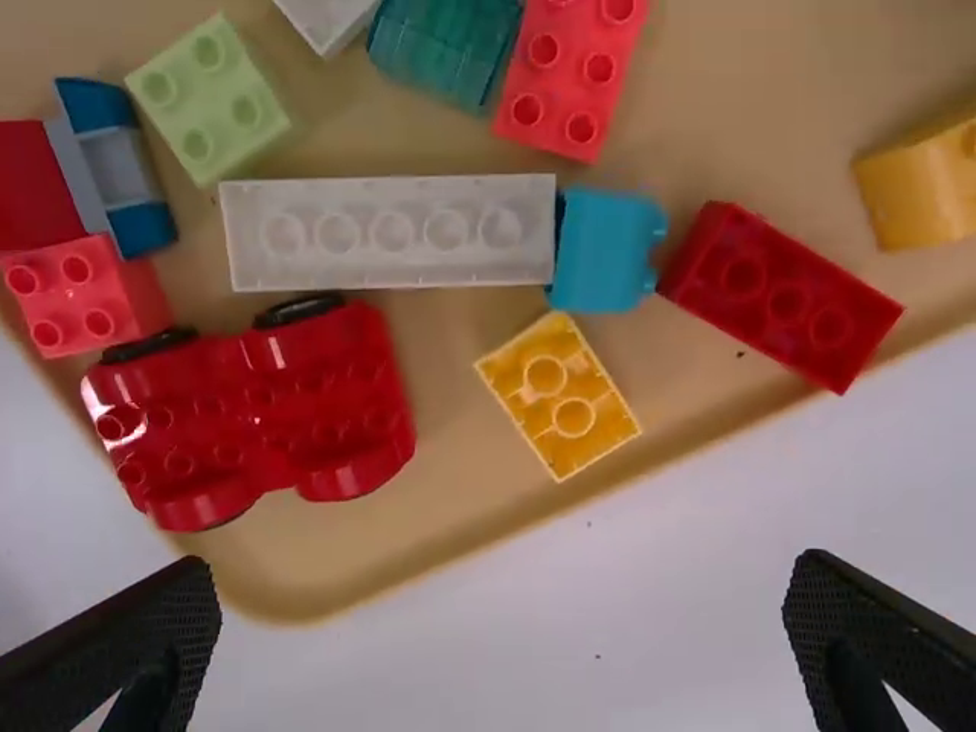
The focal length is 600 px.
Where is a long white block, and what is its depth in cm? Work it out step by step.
Position in the image: (392, 232)
Endpoints: (387, 177), (389, 289)
Apparent size = √((389 - 387)² + (289 - 177)²) = 112 px
Real size ≈ 3.3 cm
Distance from the camera = focal length · real size / apparent size = 600 · 3.3 / 112 = 17.7 cm
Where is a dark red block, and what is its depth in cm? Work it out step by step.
Position in the image: (780, 295)
Endpoints: (683, 239), (871, 355)
Apparent size = √((871 - 683)² + (355 - 239)²) = 221 px
Real size ≈ 6.8 cm
Distance from the camera = focal length · real size / apparent size = 600 · 6.8 / 221 = 18.5 cm
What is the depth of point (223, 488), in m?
0.18
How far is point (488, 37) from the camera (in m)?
0.16
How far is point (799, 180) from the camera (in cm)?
18.9
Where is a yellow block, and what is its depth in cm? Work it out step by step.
Position in the image: (558, 397)
Endpoints: (520, 336), (599, 459)
Apparent size = √((599 - 520)² + (459 - 336)²) = 146 px
Real size ≈ 4.7 cm
Distance from the camera = focal length · real size / apparent size = 600 · 4.7 / 146 = 19.3 cm
